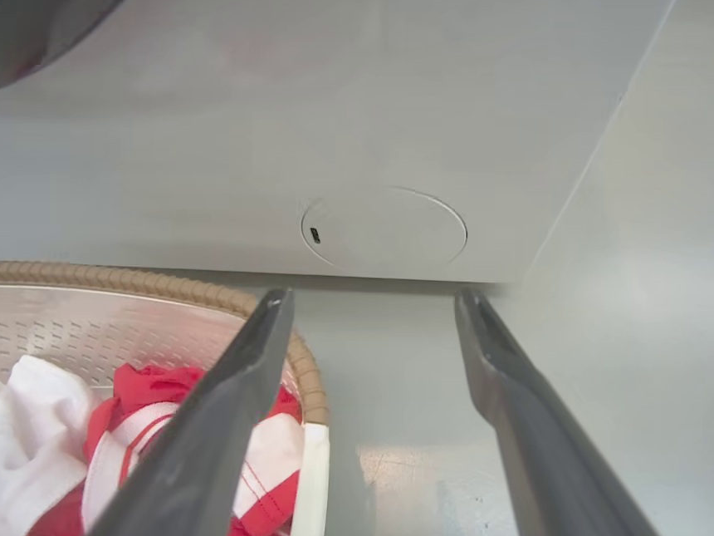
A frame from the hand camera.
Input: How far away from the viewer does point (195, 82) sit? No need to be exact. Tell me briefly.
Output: The depth at point (195, 82) is 0.21 meters.
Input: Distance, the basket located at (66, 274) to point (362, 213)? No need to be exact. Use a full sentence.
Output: Taking depth into account, the basket located at (66, 274) and point (362, 213) are 0.19 meters apart.
